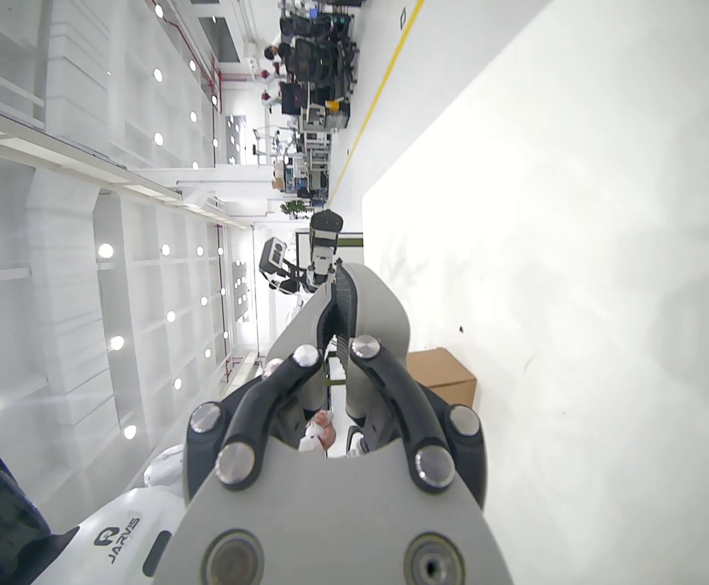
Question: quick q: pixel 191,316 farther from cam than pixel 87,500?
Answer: Yes

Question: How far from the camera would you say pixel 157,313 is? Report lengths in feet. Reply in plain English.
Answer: 15.4 feet.

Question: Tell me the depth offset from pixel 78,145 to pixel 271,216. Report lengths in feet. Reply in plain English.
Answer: Roughly 10.8 feet farther from the camera.

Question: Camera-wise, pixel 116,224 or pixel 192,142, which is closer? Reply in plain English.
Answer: Looks like pixel 116,224.

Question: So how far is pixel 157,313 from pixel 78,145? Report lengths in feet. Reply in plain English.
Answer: Around 9.4 feet, point to point.

